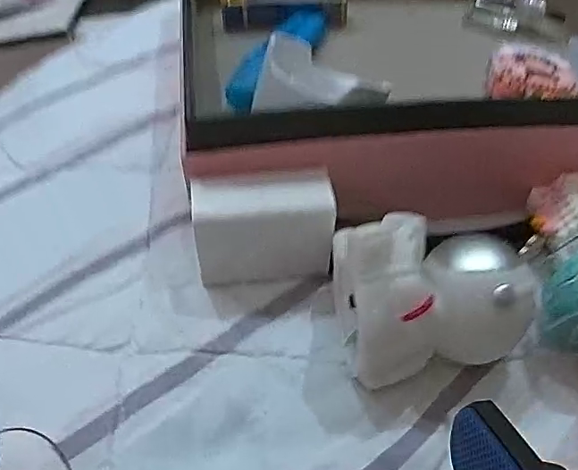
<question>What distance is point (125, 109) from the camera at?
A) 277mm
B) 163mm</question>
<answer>A) 277mm</answer>
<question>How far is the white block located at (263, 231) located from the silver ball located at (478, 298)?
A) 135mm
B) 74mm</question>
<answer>B) 74mm</answer>
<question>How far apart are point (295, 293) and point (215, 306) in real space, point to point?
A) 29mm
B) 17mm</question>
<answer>A) 29mm</answer>
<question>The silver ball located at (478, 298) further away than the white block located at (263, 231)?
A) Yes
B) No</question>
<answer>B) No</answer>
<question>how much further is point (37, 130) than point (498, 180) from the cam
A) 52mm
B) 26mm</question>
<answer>A) 52mm</answer>
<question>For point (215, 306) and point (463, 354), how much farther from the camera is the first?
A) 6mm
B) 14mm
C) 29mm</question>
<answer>C) 29mm</answer>
